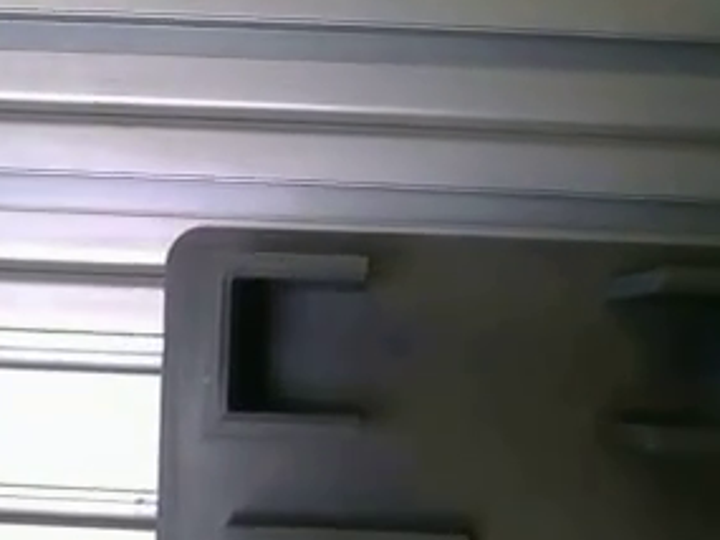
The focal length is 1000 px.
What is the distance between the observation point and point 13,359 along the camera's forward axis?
0.247 metres

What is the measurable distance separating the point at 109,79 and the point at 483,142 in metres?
0.094

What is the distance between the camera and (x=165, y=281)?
24.5 cm

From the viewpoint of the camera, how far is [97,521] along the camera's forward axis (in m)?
0.244

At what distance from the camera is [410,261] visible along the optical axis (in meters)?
0.245

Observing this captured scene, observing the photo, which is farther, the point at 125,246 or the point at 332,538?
the point at 125,246

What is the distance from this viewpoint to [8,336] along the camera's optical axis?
0.247 m

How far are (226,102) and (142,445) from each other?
8.8 centimetres

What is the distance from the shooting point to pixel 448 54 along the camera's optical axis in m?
0.257

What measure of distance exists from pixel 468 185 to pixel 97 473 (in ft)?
0.387

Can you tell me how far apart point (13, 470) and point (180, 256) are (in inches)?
2.73

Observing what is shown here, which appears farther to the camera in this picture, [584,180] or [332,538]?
[584,180]

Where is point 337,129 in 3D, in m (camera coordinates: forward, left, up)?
(0.254, 0.006, 0.034)

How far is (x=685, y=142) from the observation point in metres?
0.258

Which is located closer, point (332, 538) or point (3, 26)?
point (332, 538)

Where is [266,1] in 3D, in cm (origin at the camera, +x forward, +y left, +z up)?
(25.6, 2.4, 6.6)

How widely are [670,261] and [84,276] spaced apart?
14.5 cm

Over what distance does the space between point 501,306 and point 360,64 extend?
0.229 ft

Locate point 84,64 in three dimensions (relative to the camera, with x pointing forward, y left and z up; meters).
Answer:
(0.252, 0.069, 0.051)

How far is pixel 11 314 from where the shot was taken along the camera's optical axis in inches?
9.73

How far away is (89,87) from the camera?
0.252 meters
